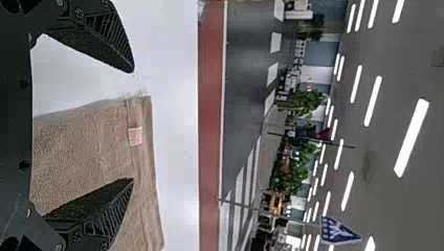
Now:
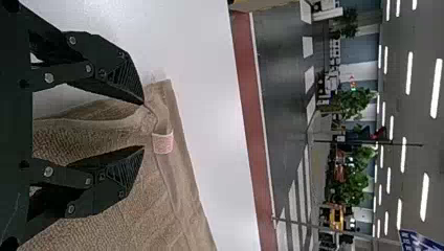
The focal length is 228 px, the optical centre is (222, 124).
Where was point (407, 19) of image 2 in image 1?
[363, 35]
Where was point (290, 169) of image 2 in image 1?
[241, 156]
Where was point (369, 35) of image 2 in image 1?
[331, 42]
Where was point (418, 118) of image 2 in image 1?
[355, 125]
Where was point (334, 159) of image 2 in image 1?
[283, 151]
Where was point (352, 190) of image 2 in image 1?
[293, 181]
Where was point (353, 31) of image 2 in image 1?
[318, 36]
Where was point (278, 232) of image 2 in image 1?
[221, 212]
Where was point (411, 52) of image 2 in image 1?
[360, 65]
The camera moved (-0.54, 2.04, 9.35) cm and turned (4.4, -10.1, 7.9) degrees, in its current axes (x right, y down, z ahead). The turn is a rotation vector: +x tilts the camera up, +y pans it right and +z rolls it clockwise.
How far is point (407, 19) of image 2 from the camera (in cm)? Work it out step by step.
In image 1: (363, 35)
Lens distortion: small
Without the rotation = (363, 35) rotated by (-4.4, 10.1, -7.9) degrees = (405, 21)
Parallax in x = 405 − 407 = -2 px, too small to triangulate
Depth ≈ 670.2 cm
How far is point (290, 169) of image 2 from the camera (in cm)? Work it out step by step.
In image 1: (241, 156)
Lens distortion: small
Without the rotation = (241, 156) rotated by (-4.4, 10.1, -7.9) degrees = (289, 170)
Parallax in x = 289 − 290 = -1 px, too small to triangulate
Depth ≈ 448.2 cm
